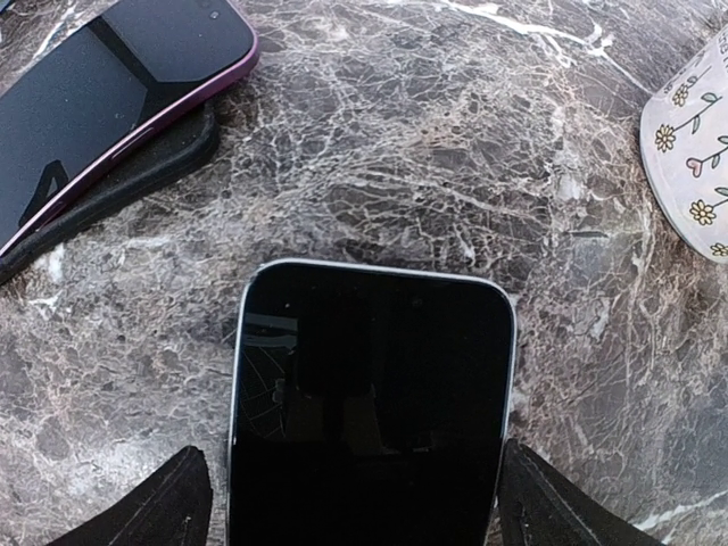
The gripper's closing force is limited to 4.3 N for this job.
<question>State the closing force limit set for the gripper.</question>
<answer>4.3 N</answer>
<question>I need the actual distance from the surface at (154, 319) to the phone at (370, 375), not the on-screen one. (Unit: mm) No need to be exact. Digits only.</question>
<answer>70</answer>
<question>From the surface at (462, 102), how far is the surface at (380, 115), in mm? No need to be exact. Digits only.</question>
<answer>33</answer>
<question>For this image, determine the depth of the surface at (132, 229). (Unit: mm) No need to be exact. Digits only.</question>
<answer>119</answer>
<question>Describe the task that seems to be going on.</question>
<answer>The gripper seems to be picking up or putting down a device with a black screen.</answer>
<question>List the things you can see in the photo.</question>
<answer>Two phone-like devices with dark screens, a dark slab under one of them, a flower-patterned cup-like object and black gripper fingers are on or above a marbled surface.</answer>
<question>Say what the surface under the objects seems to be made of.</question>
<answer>Marble or a marble-look material</answer>
